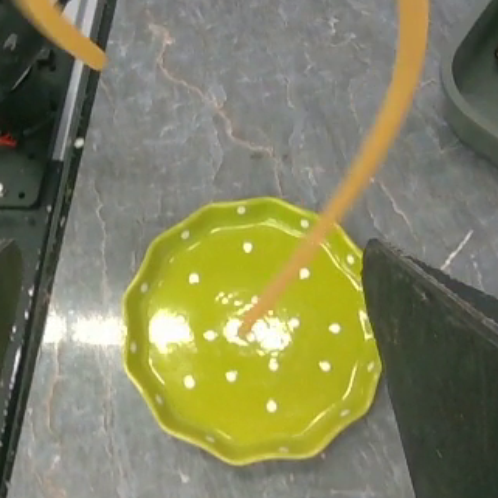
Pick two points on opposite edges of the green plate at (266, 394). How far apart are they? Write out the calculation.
Actual span ≈ 18.9 cm
Opposite edges: (232, 202), (263, 459)
Apparent span = sqrt((263 - 232)^2 + (459 - 202)^2) = 259 px
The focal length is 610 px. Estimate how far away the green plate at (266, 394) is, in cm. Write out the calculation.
Distance from the camera = focal length * actual span / apparent span = 610 * 18.9 / 259 = 44.5 cm
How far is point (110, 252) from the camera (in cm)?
50.5
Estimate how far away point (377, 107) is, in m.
0.54
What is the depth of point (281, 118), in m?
0.55
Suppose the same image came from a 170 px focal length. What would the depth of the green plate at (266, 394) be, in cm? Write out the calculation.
Distance from the camera = focal length * actual span / apparent span = 170 * 18.9 / 259 = 12.4 cm
